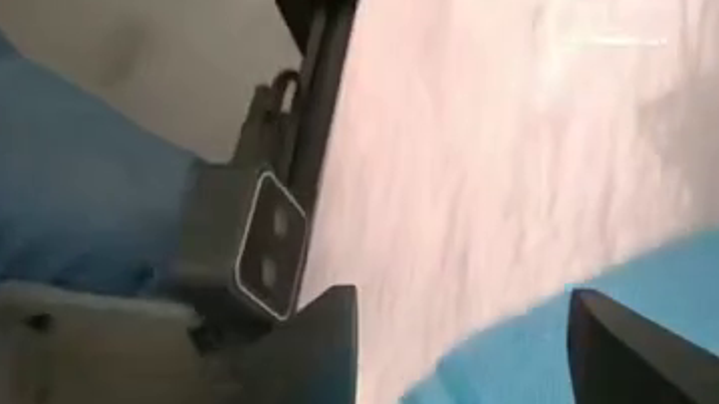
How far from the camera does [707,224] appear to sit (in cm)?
22.9

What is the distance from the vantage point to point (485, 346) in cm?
22.3

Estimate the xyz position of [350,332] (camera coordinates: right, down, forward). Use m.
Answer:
(-0.001, 0.018, 0.090)

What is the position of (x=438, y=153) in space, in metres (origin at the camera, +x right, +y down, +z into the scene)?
(0.033, -0.020, 0.265)

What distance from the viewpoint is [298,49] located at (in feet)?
1.018

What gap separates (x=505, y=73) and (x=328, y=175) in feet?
0.287

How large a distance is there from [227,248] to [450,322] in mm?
83

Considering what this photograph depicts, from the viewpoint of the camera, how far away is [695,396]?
0.217 feet

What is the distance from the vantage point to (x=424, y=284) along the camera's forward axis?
242mm

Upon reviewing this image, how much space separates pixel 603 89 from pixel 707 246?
0.076 metres

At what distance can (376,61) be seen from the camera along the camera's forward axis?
292mm

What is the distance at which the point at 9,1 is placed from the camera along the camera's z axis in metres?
1.652

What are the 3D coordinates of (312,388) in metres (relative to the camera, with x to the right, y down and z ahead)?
(-0.005, 0.020, 0.071)

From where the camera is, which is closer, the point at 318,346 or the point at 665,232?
the point at 318,346

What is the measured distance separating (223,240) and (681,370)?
0.160 metres

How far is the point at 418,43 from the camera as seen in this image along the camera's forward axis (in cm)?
29.3

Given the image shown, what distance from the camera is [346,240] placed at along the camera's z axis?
0.837ft

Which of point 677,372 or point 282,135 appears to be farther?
point 282,135

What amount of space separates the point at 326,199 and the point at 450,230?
5.2cm

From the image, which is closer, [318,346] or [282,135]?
[318,346]

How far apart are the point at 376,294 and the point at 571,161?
0.092 m
